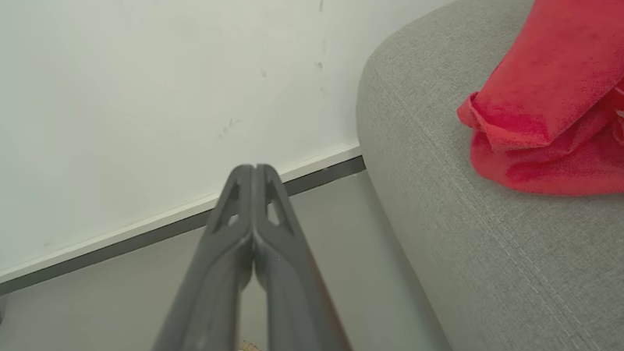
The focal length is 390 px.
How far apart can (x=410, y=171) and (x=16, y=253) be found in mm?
875

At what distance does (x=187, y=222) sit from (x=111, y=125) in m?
0.260

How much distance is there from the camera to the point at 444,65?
0.366 meters

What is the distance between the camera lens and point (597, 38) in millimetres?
203

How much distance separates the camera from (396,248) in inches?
24.96

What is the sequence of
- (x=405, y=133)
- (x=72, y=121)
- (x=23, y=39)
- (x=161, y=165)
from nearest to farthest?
(x=405, y=133) < (x=23, y=39) < (x=72, y=121) < (x=161, y=165)

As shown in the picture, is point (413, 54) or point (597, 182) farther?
point (413, 54)

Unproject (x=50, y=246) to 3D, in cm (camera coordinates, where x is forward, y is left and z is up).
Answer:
(77.3, 57.7, -15.7)

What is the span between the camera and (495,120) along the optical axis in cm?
24.5

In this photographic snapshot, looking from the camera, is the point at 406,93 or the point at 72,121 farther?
the point at 72,121

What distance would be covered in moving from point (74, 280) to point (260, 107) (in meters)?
0.601

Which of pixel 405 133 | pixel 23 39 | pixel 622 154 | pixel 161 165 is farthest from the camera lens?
pixel 161 165

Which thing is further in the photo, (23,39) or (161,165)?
(161,165)

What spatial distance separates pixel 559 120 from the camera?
0.709 ft

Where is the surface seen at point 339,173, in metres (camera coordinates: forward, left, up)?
(0.755, -0.053, 0.004)

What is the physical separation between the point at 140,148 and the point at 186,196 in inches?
5.45

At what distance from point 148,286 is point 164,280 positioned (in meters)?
0.037

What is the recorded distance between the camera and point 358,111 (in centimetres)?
49.7

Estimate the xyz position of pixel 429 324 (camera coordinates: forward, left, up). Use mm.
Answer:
(539, -159, -205)

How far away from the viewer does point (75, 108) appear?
1.925 ft

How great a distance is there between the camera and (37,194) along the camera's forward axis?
683mm

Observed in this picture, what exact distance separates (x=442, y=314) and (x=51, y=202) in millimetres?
728

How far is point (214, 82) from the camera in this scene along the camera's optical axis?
0.599 meters
